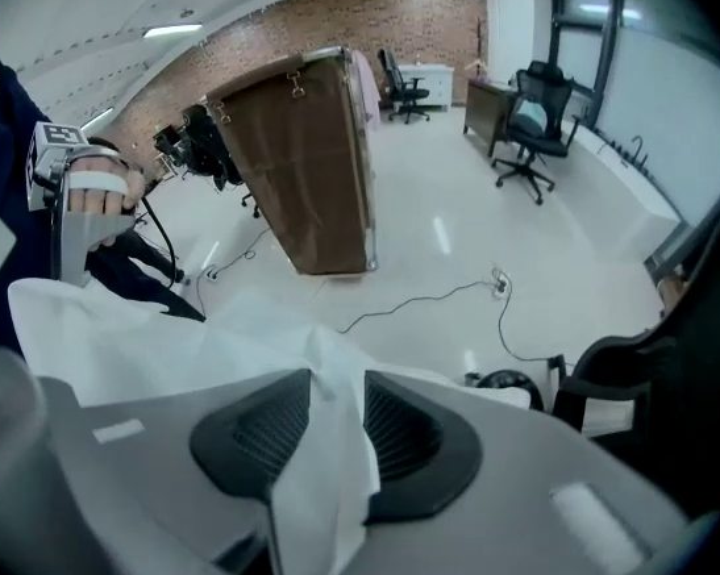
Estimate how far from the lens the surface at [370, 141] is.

Approx. 224.9 centimetres.

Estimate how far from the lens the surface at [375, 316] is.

Approx. 108.4 centimetres.

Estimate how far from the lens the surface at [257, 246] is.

Approx. 149.5 centimetres.

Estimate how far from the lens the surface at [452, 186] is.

Approx. 155.9 centimetres.

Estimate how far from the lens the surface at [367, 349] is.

Approx. 99.9 centimetres.

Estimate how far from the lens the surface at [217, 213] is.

Approx. 187.1 centimetres.

